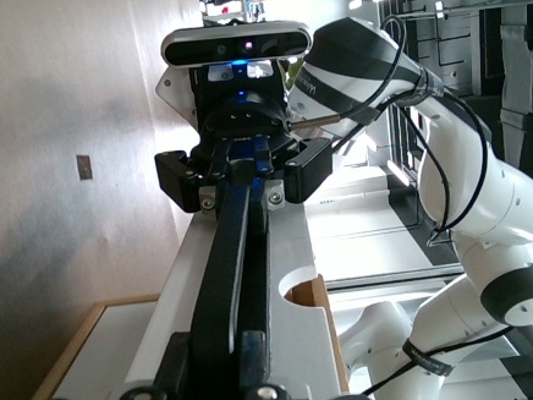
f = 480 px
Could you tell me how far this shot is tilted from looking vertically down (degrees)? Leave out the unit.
87

